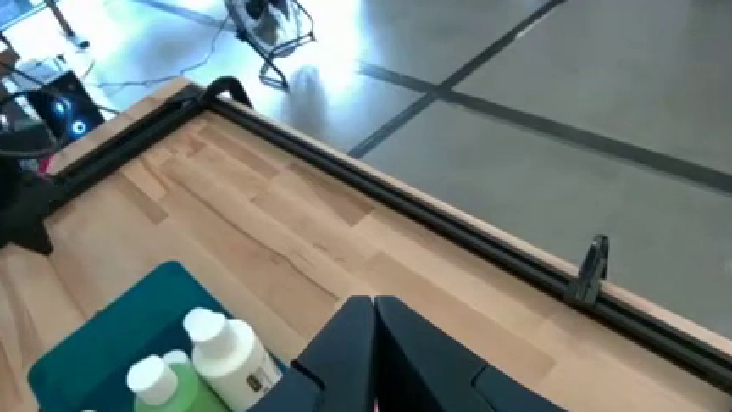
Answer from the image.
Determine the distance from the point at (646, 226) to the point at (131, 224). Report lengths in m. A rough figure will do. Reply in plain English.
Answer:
Straight-line distance, the point at (646, 226) to the point at (131, 224): 1.4m.
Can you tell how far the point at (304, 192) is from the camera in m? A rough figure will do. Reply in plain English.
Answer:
The depth of the point at (304, 192) is 0.7m.
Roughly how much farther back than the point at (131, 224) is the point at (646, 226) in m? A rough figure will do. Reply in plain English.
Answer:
Relative to the camera, the point at (646, 226) is deeper than the point at (131, 224) by 0.9m.
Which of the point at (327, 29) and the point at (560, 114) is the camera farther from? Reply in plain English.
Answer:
Between the point at (560, 114) and the point at (327, 29), the one that lies farther from the camera is the point at (327, 29).
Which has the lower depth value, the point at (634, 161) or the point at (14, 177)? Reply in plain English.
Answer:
From the camera's viewpoint, the closer of the point at (634, 161) and the point at (14, 177) is the point at (14, 177).
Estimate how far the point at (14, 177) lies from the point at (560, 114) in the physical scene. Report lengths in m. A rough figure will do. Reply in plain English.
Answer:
The distance of the point at (560, 114) from the point at (14, 177) is about 1.9m.
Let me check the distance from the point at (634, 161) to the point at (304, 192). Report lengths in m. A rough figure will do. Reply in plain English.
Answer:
The segment joining the point at (634, 161) and the point at (304, 192) has a length of 1.4m.
